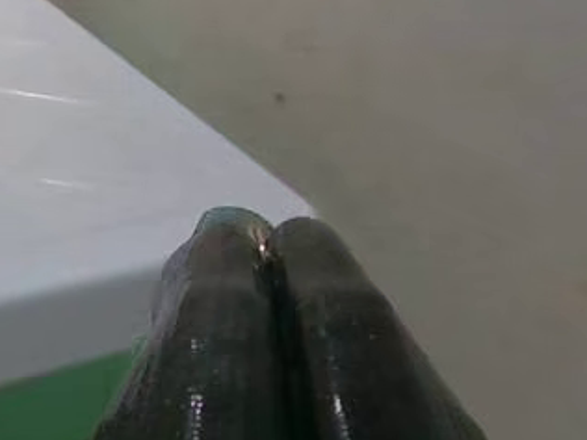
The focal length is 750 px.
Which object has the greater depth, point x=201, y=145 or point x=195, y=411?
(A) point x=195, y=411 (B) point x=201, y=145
(B)
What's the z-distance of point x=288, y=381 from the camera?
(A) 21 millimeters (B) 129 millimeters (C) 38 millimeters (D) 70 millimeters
(D)
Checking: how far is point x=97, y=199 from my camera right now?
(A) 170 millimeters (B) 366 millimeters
(B)
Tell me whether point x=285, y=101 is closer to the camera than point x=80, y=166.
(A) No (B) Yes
(A)
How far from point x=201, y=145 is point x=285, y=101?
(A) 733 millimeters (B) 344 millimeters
(B)
